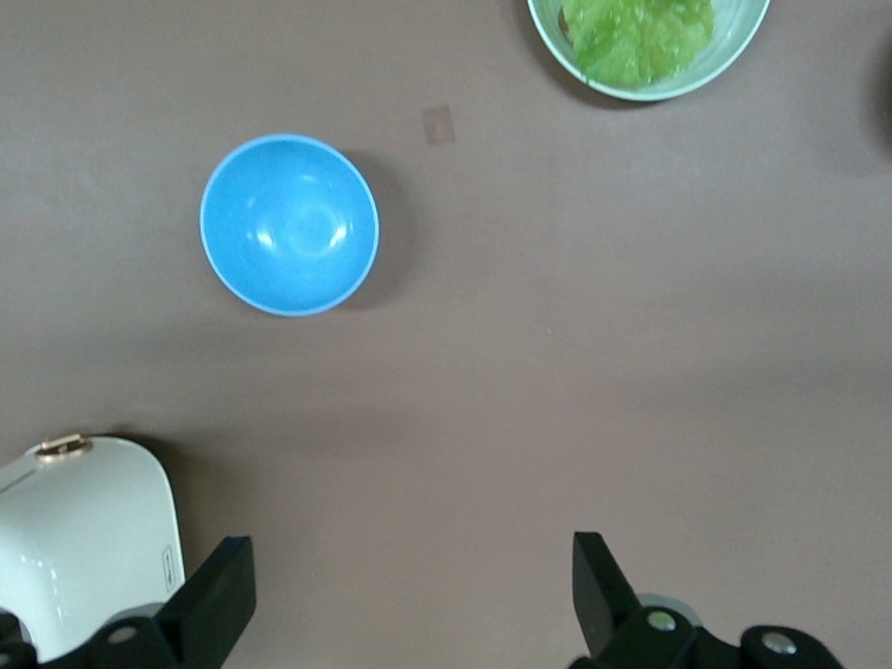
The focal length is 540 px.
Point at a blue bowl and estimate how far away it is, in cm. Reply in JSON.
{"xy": [289, 212], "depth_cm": 45.4}
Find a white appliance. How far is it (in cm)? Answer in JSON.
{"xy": [91, 551], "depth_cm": 38.7}
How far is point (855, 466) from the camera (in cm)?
52.6
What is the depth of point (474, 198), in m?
0.462
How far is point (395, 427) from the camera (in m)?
0.500
